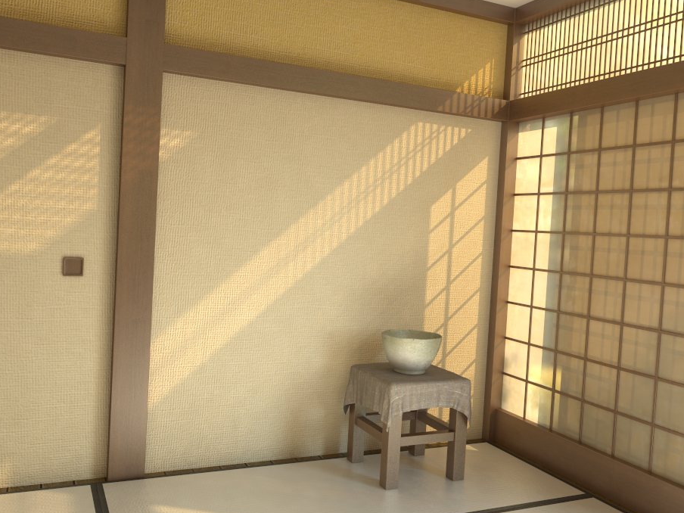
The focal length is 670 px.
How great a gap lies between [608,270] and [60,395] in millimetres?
3111

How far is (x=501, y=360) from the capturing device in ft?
15.3

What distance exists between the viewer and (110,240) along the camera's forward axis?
3.65 meters

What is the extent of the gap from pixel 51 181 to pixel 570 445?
10.8 feet

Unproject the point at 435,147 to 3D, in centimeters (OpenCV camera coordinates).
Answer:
(62, -72, 444)

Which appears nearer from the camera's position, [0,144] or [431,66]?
[0,144]

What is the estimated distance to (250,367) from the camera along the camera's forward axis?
4008mm

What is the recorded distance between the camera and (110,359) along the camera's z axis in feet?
12.1

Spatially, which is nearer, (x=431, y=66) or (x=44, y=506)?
(x=44, y=506)

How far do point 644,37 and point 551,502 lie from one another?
260cm

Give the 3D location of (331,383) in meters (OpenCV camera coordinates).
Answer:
(-0.07, 0.80, 4.23)

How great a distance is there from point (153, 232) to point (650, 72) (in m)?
2.79

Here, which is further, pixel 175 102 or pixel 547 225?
pixel 547 225

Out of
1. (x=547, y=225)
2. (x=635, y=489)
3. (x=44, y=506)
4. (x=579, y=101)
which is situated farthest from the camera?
(x=547, y=225)

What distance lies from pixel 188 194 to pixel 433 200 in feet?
5.28

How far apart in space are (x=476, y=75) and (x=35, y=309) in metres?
3.09

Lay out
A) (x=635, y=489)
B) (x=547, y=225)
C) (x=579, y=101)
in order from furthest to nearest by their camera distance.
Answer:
(x=547, y=225) > (x=579, y=101) > (x=635, y=489)

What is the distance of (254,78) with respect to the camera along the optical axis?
384 centimetres

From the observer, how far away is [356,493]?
362 centimetres

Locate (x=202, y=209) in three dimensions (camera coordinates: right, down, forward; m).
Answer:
(-0.79, -0.27, 3.83)

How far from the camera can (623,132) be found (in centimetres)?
378

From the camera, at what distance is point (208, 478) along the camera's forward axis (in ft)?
12.3

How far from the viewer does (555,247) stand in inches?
167
